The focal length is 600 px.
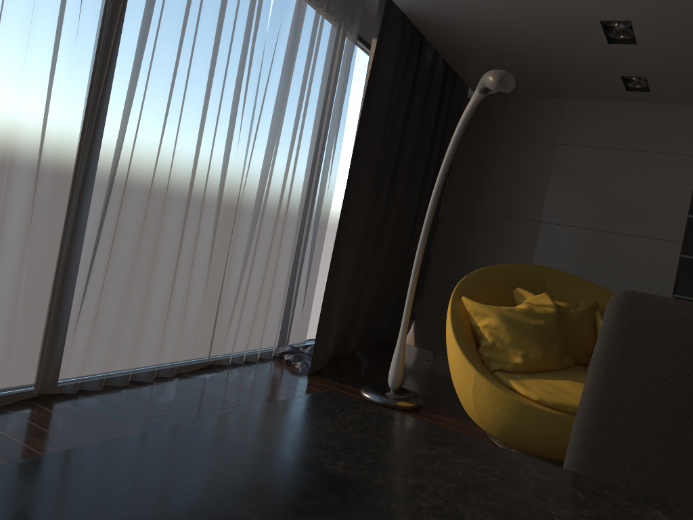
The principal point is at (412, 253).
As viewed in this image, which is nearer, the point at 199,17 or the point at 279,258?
the point at 199,17

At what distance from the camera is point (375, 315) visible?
510cm

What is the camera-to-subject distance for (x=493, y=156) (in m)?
5.59

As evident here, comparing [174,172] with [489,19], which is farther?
[489,19]

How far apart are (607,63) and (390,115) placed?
159 cm

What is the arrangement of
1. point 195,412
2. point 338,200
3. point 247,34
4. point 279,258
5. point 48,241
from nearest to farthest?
1. point 48,241
2. point 195,412
3. point 247,34
4. point 279,258
5. point 338,200

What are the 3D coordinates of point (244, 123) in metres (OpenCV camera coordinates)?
(-0.98, -0.77, 3.50)

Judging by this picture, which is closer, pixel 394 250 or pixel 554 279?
pixel 554 279

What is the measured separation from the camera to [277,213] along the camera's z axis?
3894 mm

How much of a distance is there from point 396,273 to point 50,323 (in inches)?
116

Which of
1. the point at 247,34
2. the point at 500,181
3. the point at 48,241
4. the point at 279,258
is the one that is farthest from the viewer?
the point at 500,181

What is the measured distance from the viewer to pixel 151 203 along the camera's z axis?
2977 millimetres

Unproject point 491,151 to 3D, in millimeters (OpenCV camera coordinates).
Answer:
(751, -967, 5606)

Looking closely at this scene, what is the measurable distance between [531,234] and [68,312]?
3.73m

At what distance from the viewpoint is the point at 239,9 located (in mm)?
3307

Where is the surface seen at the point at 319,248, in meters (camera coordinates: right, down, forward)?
(-0.71, -0.04, 4.53)

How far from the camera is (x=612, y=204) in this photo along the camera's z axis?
16.4 feet

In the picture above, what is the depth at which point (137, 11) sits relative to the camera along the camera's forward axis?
8.74 feet

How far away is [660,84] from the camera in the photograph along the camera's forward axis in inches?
175

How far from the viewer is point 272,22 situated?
3559 millimetres

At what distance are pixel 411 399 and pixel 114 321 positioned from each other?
5.58 feet

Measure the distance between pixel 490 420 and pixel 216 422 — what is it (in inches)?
97.6

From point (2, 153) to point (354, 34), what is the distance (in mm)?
2732
